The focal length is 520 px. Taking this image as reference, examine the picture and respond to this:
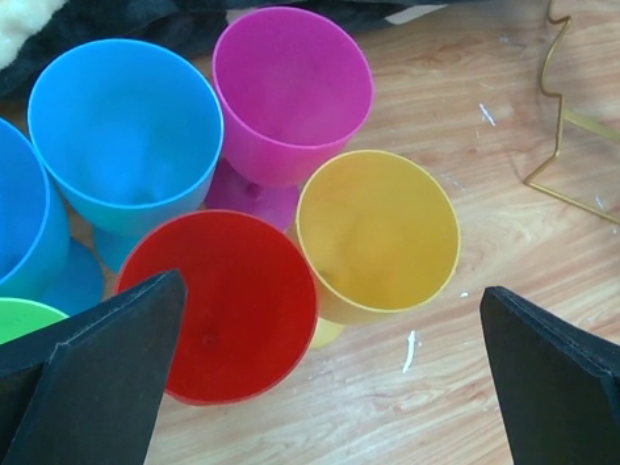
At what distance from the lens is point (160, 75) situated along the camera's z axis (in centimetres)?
25.9

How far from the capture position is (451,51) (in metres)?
0.512

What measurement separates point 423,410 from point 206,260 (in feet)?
0.743

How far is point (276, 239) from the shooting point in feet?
0.774

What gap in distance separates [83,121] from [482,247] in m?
0.332

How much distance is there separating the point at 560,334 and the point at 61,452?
0.309 feet

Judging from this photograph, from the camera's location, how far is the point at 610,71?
1.847ft

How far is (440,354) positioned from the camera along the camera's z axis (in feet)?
1.341

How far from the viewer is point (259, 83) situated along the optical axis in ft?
1.029

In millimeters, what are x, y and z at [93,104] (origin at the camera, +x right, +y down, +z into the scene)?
(-112, -66, 269)

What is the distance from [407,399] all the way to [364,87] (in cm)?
24.1

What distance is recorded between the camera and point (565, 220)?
0.481 metres

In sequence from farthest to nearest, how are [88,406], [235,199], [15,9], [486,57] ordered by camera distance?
1. [486,57]
2. [235,199]
3. [15,9]
4. [88,406]

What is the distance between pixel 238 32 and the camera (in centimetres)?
26.6

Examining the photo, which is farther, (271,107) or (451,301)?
(451,301)

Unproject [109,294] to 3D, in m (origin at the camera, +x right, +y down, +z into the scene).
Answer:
(-0.140, 0.044, 0.365)

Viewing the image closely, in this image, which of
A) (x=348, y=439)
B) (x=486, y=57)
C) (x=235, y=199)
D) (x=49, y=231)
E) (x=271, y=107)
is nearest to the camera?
(x=49, y=231)

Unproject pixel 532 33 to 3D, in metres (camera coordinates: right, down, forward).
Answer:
(0.246, -0.220, 0.549)

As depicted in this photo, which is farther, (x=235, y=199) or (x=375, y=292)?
(x=235, y=199)

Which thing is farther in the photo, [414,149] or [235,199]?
[414,149]

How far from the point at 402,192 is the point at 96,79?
166mm

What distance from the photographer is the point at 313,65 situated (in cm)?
29.9

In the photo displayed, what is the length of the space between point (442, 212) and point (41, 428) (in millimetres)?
217
